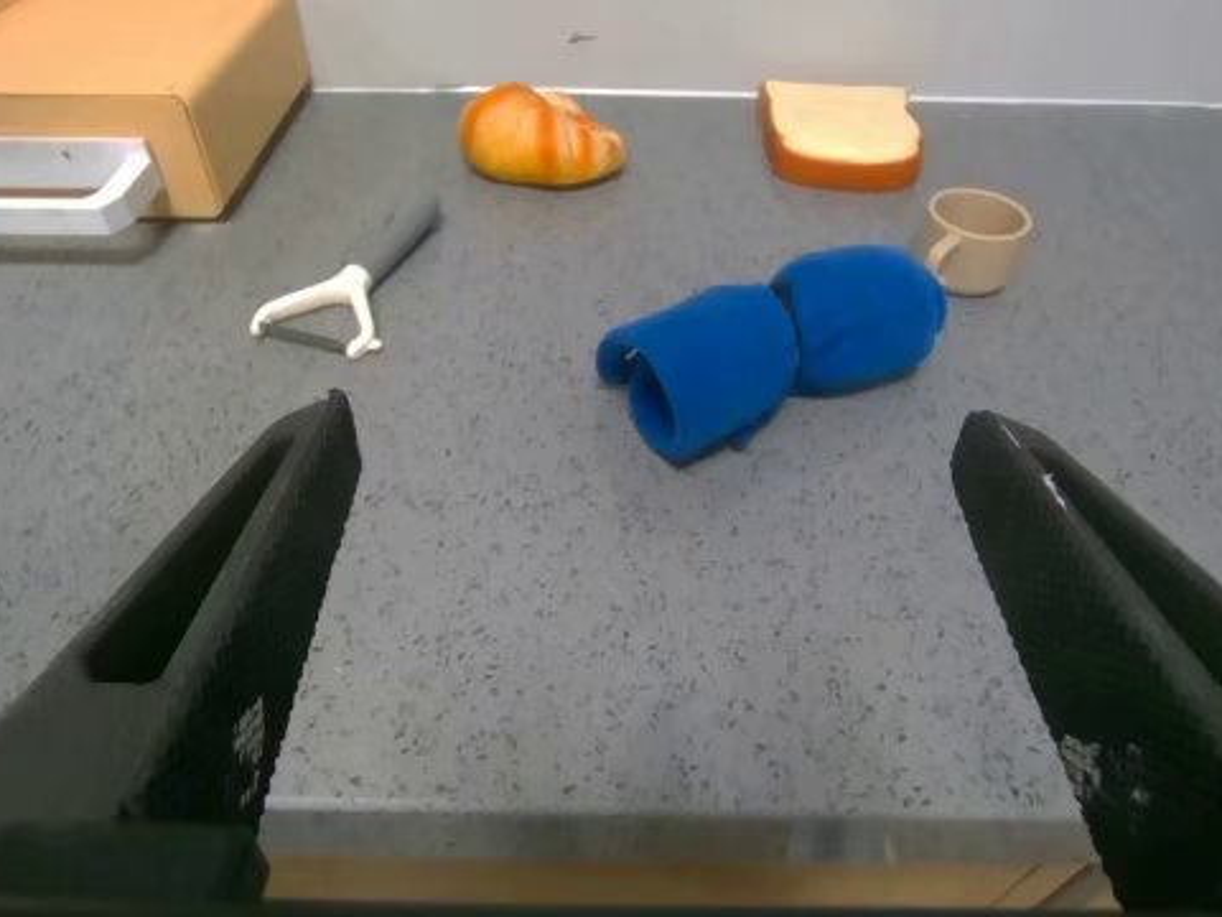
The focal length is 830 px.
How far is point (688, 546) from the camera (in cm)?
33.0
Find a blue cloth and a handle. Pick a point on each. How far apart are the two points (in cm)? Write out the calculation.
Blue cloth: at (703, 357), depth ≈ 33.6 cm
Handle: at (52, 164), depth ≈ 46.8 cm
Gap in the image plane ≈ 37.7 cm
Depth gap = 46.8 - 33.6 = 13.2 cm
Distance = √(gap in the image plane² + depth gap²) = √(37.7² + 13.2²) = 39.9 cm
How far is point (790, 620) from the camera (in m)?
0.306
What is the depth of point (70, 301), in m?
0.444
